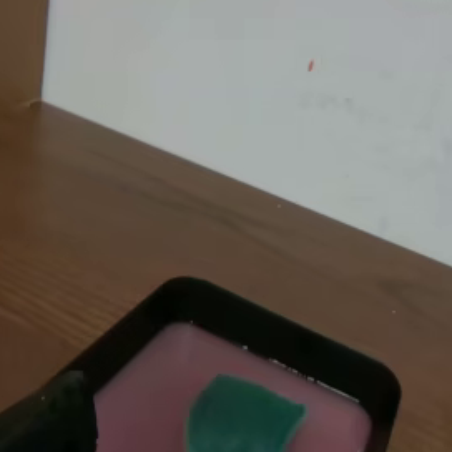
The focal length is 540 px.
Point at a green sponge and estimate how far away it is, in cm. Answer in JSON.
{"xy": [241, 424], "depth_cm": 31.8}
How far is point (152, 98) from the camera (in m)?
0.673
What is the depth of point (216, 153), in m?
0.674
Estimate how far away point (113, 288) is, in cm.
43.8
